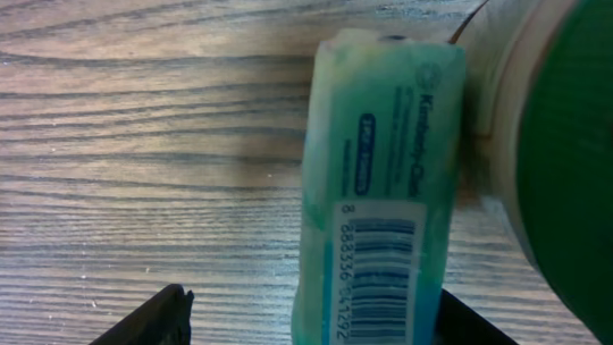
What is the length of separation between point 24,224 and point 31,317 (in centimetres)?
4.4

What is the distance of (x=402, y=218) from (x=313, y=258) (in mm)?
17

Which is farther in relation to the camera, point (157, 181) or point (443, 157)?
point (157, 181)

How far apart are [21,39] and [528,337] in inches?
7.73

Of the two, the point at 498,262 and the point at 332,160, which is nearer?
the point at 332,160

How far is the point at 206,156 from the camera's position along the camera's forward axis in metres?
0.122

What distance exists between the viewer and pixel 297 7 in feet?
0.343

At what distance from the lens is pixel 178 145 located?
12.3 centimetres

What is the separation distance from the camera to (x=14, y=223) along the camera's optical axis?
0.142 meters

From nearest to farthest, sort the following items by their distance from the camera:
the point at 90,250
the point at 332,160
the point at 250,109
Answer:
the point at 332,160, the point at 250,109, the point at 90,250

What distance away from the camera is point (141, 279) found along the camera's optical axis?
5.57 inches

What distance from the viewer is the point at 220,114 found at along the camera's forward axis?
11.7cm

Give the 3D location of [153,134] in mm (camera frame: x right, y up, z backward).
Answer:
(-50, 13, -123)

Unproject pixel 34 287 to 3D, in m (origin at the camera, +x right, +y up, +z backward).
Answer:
(-0.110, -0.047, -0.151)

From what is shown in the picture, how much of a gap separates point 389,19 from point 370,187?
6.2 centimetres

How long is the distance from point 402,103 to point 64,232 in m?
0.139

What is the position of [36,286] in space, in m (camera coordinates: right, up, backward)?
(-0.109, -0.046, -0.150)

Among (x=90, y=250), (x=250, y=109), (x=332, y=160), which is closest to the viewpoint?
(x=332, y=160)

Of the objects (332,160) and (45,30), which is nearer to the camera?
(332,160)

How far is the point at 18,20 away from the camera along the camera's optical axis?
0.118 m

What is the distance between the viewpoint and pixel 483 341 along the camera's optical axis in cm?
6.5

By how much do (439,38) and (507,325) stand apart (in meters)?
0.099

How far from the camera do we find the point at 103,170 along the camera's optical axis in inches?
5.10
